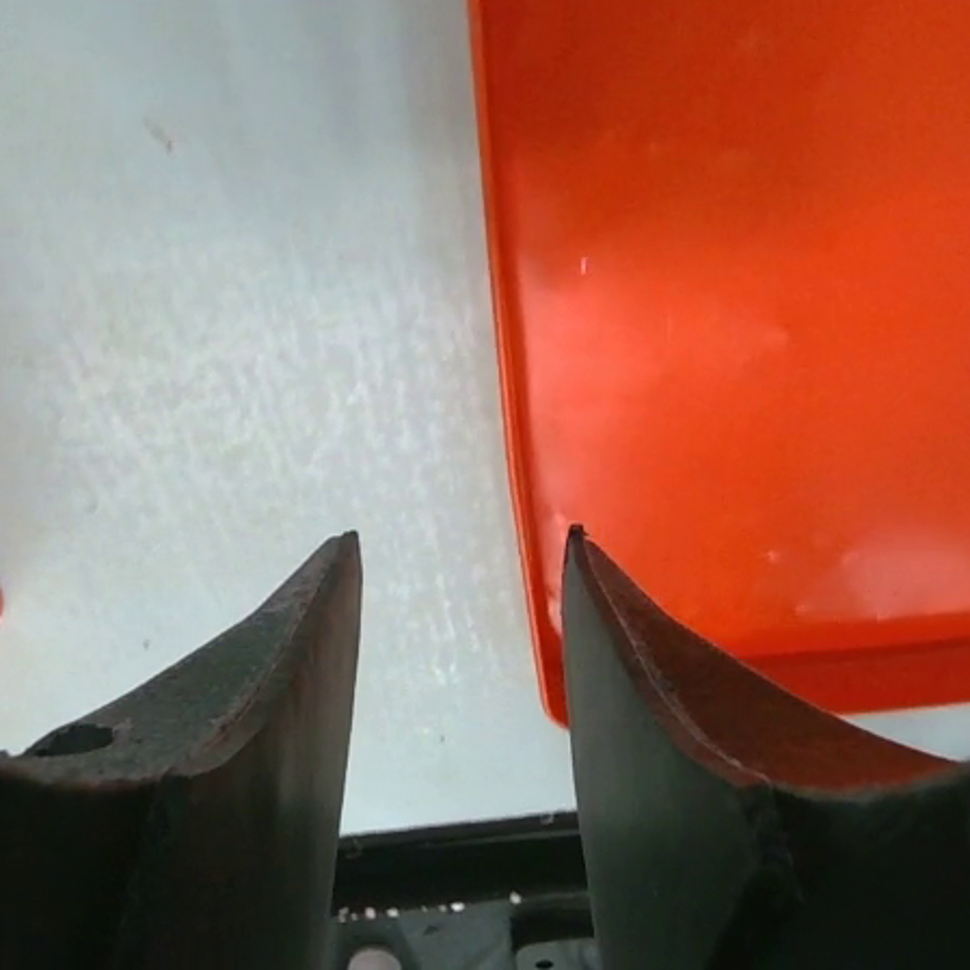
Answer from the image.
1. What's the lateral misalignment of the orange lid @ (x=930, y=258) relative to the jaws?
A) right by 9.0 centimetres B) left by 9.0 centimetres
A)
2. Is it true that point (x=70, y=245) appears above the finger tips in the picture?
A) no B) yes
B)
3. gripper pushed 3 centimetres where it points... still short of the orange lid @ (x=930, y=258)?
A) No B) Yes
B)
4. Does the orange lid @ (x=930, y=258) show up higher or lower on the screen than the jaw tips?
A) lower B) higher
B)
